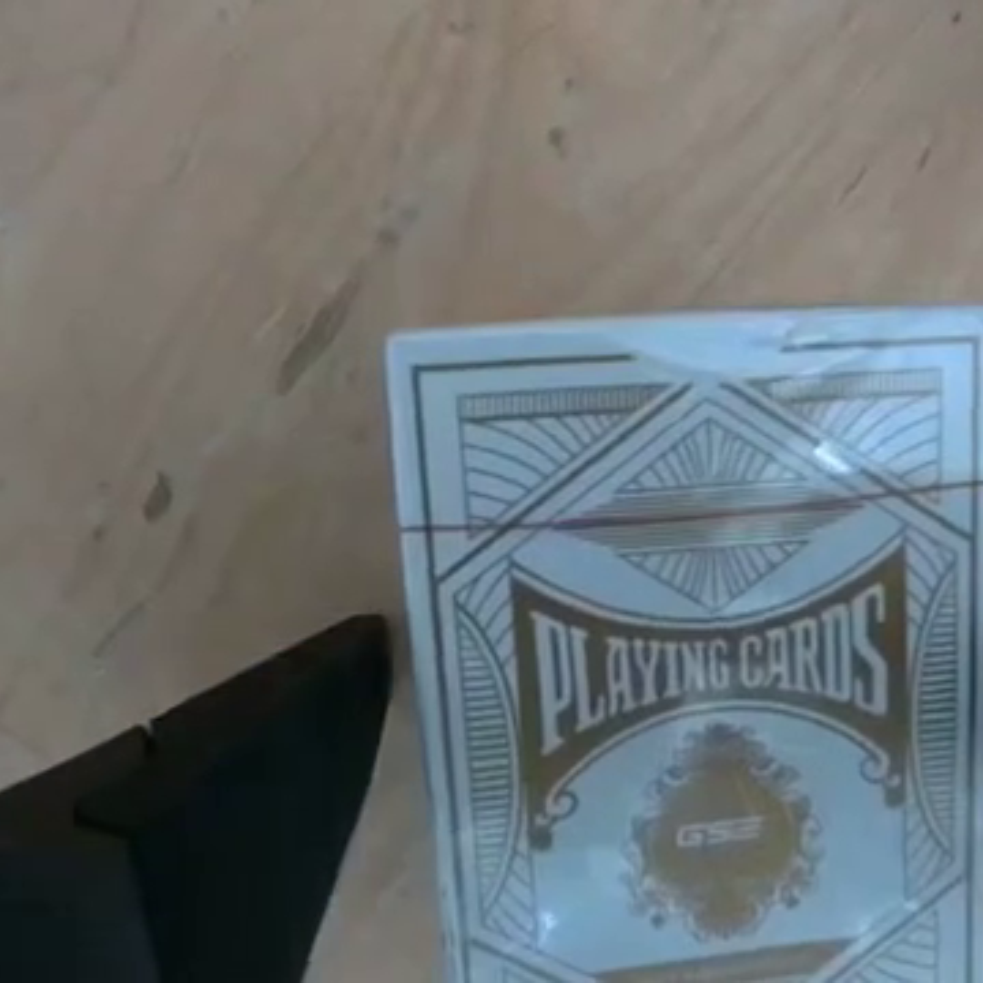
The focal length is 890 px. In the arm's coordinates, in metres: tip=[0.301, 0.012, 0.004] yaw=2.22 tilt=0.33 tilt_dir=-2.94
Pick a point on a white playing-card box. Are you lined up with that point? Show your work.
White playing-card box: pixel (694, 656)
Where the gripper would land: (679, 646)
Gap right in the picture: about -0.003 m
Gap up in the picture: about 0.003 m
Picture right, in the arm's axes = (cos(yaw), sin(yaw)) = (cos(2.22), sin(2.22)) = (-0.605, 0.797)
Picture up, in the arm's axes = (-sin(yaw), cos(yaw)) = (-0.797, -0.605)
Move = gap right * picture right + gap up * picture up = -0.003 * (-0.605, 0.797) + 0.003 * (-0.797, -0.605) = (-0.001, -0.004) m
Target = tip + move = (0.301, 0.012) + (-0.001, -0.004) = (0.300, 0.008) m
Length of the move = sqrt((-0.001)^2 + (-0.004)^2) = 0.004 m
Lined up (within 0.02 m)? 0.004 < 0.02, so yes
